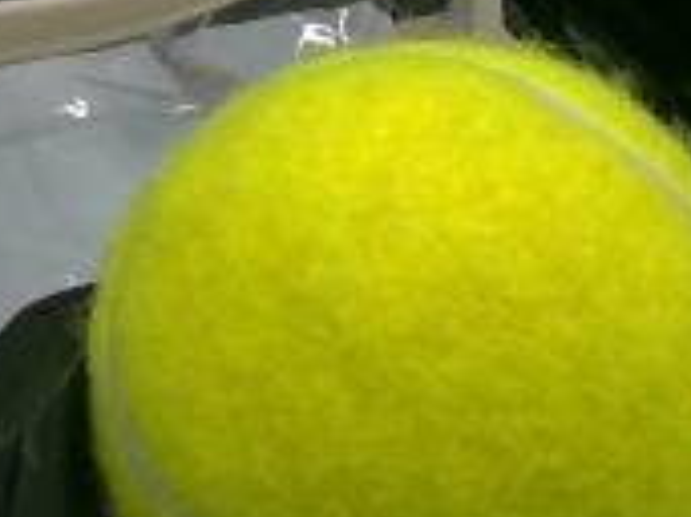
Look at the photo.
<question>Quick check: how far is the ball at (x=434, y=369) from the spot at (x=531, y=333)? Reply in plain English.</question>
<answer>The segment joining the ball at (x=434, y=369) and the spot at (x=531, y=333) has a length of 7 mm.</answer>
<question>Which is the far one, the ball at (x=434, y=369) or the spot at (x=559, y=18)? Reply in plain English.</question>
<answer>Of the ball at (x=434, y=369) and the spot at (x=559, y=18), the more distant from the viewpoint is the spot at (x=559, y=18).</answer>
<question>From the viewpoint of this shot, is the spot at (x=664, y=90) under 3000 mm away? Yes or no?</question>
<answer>yes</answer>
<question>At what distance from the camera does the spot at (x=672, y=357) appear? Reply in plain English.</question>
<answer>The spot at (x=672, y=357) has a depth from the camera of 66 mm.</answer>
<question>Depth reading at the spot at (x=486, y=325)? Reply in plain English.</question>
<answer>From where the picture was taken, the spot at (x=486, y=325) is about 63 mm away.</answer>
